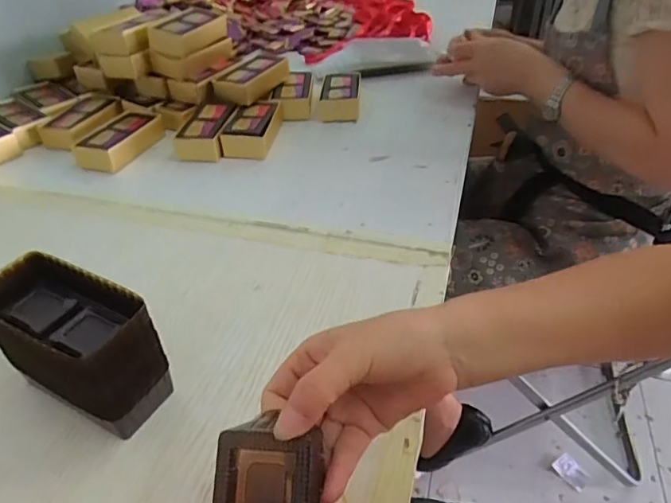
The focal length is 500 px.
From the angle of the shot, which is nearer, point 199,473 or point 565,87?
point 199,473

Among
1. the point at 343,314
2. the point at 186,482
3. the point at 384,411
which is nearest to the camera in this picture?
the point at 384,411

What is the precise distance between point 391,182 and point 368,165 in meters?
0.048

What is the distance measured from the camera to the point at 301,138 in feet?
2.245

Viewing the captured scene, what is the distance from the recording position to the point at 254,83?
70.8 centimetres

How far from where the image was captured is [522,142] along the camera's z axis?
786 mm

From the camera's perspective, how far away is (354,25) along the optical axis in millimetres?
1070

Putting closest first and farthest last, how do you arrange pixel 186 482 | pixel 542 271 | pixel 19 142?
pixel 186 482 → pixel 19 142 → pixel 542 271

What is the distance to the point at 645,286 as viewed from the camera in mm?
307

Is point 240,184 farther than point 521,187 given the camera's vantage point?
No

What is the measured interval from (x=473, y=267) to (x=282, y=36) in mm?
635

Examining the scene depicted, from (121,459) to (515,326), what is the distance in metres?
0.262

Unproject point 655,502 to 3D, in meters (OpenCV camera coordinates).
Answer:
(0.633, 0.497, 1.002)

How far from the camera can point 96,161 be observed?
62.3 centimetres

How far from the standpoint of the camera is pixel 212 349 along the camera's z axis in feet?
1.323

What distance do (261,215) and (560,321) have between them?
0.336 meters

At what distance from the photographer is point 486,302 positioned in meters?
0.279

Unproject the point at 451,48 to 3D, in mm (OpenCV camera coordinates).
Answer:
(170, -296, 737)

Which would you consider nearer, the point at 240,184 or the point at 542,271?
the point at 240,184

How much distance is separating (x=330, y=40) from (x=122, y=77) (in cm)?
45.0

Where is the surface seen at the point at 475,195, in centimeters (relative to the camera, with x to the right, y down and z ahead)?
(23.0, -9.2, 82.7)

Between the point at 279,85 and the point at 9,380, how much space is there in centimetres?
53.7

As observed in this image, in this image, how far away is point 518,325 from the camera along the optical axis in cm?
28.3
